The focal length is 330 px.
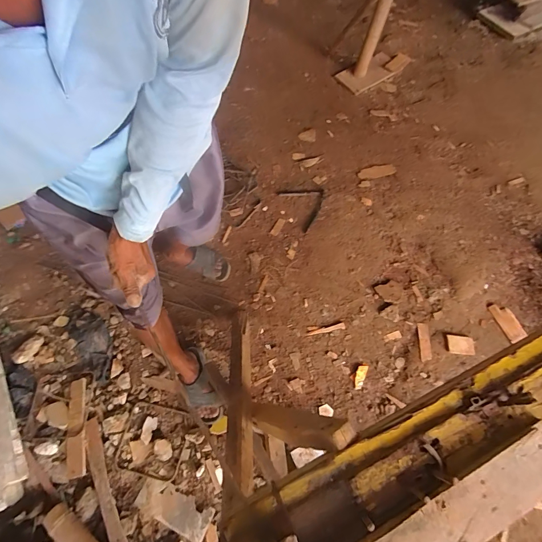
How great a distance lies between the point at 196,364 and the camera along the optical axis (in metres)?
1.139

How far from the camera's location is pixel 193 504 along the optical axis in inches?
41.65

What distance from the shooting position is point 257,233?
55.64 inches

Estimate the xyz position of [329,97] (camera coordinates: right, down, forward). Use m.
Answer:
(0.303, -0.901, 1.736)

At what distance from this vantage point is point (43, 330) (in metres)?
1.292

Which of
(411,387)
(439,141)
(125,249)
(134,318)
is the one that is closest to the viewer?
(125,249)

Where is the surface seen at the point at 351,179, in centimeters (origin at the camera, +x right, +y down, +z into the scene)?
(35.8, -40.9, 149.4)

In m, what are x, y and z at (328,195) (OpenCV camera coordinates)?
(0.251, -0.328, 1.451)

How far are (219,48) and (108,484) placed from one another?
125.5 cm

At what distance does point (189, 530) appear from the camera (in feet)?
3.376

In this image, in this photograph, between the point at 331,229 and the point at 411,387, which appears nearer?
the point at 411,387

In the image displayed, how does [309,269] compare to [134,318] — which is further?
[309,269]

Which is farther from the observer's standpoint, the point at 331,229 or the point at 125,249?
the point at 331,229

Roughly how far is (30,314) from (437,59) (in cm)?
235.1

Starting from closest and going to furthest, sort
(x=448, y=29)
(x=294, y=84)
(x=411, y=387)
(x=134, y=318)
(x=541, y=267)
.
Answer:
1. (x=134, y=318)
2. (x=411, y=387)
3. (x=541, y=267)
4. (x=294, y=84)
5. (x=448, y=29)

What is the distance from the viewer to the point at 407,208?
4.672 feet

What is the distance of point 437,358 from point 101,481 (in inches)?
47.41

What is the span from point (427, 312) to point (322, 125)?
39.53 inches

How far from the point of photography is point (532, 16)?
1896mm

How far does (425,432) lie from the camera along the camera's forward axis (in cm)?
42.8

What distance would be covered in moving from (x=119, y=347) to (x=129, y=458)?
0.376m

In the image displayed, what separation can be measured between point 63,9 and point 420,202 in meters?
1.451

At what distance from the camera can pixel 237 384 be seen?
88.5cm
